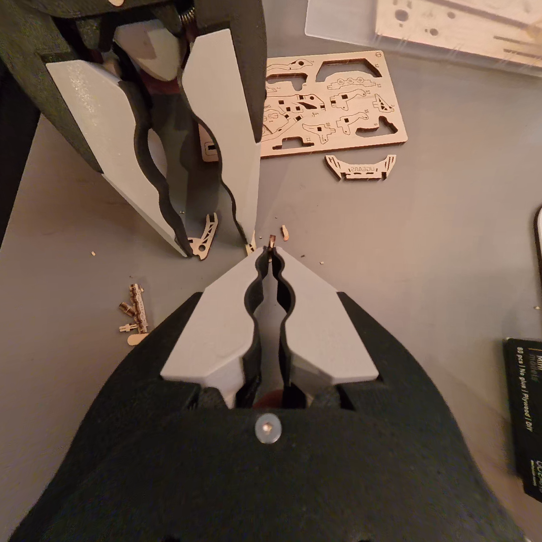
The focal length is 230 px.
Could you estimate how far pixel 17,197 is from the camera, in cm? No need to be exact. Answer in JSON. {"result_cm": 16}
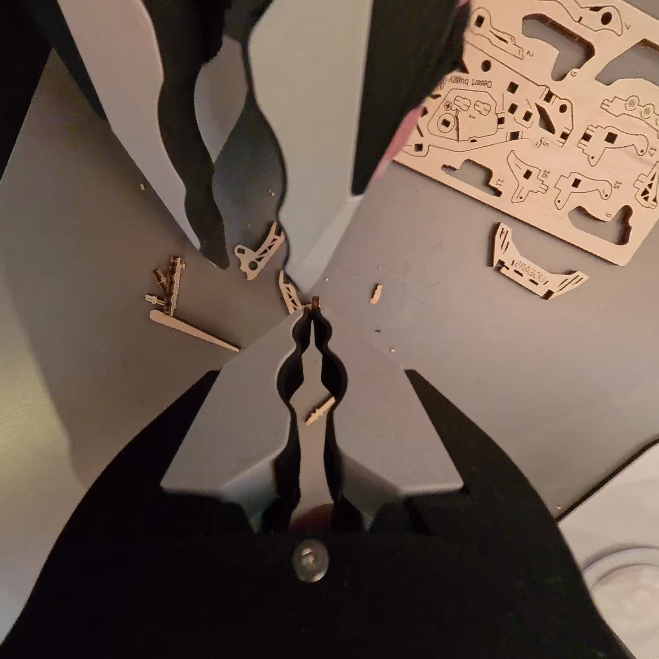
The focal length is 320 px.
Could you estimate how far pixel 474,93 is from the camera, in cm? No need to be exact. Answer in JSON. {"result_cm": 15}
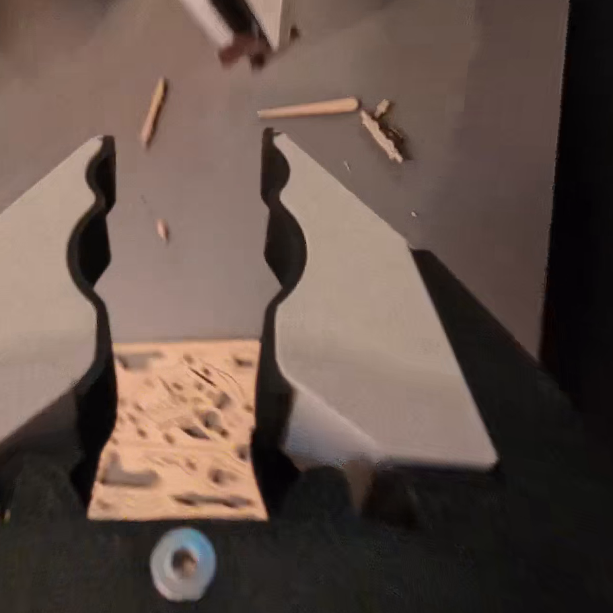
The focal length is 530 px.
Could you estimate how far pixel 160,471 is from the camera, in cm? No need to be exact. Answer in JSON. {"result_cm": 29}
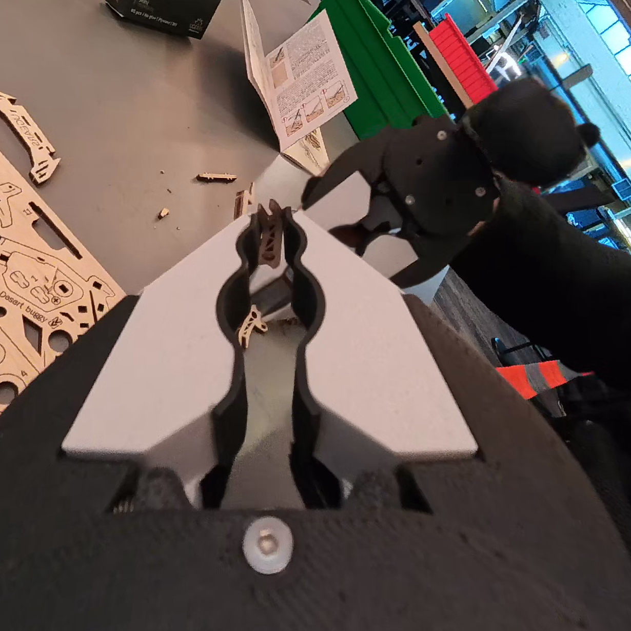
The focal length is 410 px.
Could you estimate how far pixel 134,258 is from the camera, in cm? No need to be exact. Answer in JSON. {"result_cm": 21}
